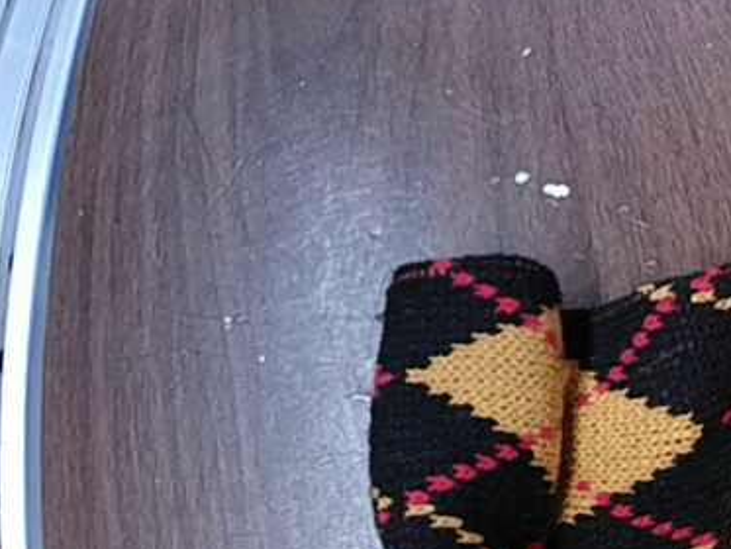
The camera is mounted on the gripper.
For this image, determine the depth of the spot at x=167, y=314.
Approximately 14.1 centimeters.
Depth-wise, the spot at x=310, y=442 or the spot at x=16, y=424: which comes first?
The spot at x=310, y=442.
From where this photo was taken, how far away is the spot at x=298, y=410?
Approximately 12.3 centimeters.
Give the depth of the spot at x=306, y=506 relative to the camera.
Approximately 11.7 centimeters.
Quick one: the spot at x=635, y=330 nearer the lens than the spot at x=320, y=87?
Yes.
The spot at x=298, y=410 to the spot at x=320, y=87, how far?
Approximately 7.0 centimeters.
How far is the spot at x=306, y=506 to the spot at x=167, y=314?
Approximately 5.2 centimeters.
